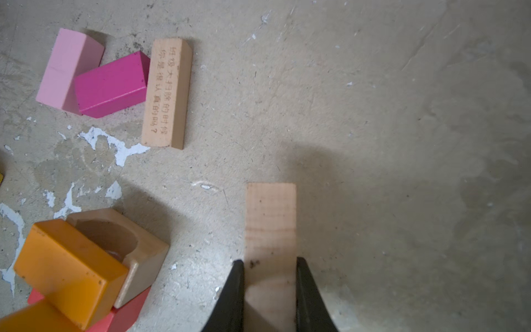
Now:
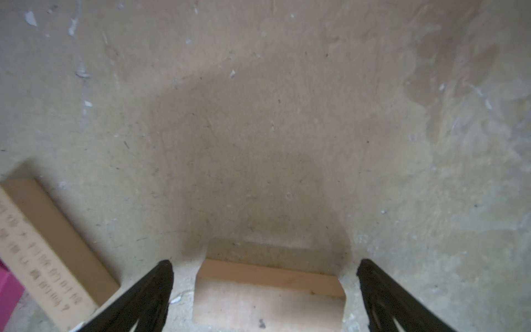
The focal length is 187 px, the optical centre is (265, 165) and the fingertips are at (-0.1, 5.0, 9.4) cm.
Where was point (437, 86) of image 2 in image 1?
[487, 201]
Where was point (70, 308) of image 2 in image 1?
[156, 133]
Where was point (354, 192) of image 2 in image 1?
[372, 221]
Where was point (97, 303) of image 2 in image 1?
[171, 143]
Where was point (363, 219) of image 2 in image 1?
[365, 245]
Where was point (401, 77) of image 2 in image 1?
[463, 173]
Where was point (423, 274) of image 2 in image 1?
[380, 328]
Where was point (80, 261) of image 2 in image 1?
[179, 114]
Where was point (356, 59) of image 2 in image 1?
[437, 137]
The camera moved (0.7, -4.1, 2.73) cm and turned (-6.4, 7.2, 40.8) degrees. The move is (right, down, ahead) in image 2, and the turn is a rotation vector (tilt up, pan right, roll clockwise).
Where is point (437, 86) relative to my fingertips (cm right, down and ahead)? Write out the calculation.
In image 1: (487, 201)
Lens distortion: small, but non-square pixels can throw off triangulation
Depth: about 9.6 cm
Right of the camera: about 8.8 cm
Down from the camera: about -3.8 cm
From the fingertips = (right, down, depth) - fingertips = (8.8, -3.8, 9.6) - (-0.1, 5.0, 9.4) = (8.9, -8.8, 0.2) cm
Between the fingers? no
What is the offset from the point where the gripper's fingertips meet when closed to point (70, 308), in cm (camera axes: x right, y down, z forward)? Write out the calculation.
In image 1: (156, 133)
Lens distortion: small, but non-square pixels can throw off triangulation
Depth: about 9.6 cm
Right of the camera: about -10.0 cm
Down from the camera: about 6.9 cm
From the fingertips = (right, down, depth) - fingertips = (-10.0, 6.9, 9.6) - (-0.1, 5.0, 9.4) = (-9.9, 1.9, 0.2) cm
Between the fingers? no
